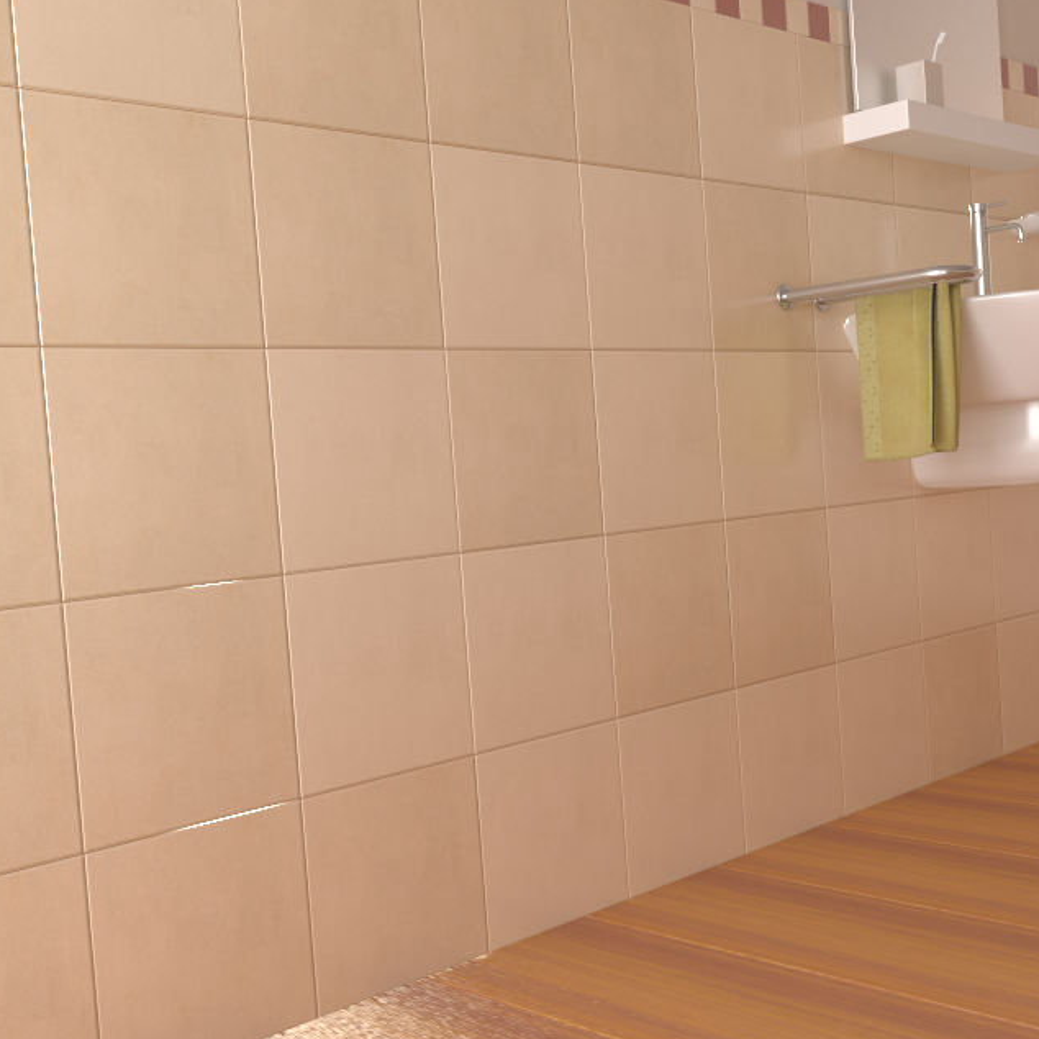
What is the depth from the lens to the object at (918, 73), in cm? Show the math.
Opposite edges: (940, 31), (937, 106)
Physical size parallel to the image plane ≈ 13.2 cm
Size in the image = √((940 - 937)² + (106 - 31)²) = 75 px
Focal length ≈ 1450 px
Distance from the camera = focal length · physical size / size in the image = 1450 · 13.2 / 75 = 255.2 cm
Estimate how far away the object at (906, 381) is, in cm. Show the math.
Opposite edges: (906, 291), (913, 457)
Physical size parallel to the image plane ≈ 27.1 cm
Size in the image = √((913 - 906)² + (457 - 291)²) = 166 px
Distance from the camera = focal length · physical size / size in the image = 1450 · 27.1 / 166 = 236.7 cm
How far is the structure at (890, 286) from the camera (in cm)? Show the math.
Opposite edges: (777, 300), (980, 276)
Physical size parallel to the image plane ≈ 32.8 cm
Size in the image = √((980 - 777)² + (300 - 276)²) = 204 px
Distance from the camera = focal length · physical size / size in the image = 1450 · 32.8 / 204 = 233.1 cm
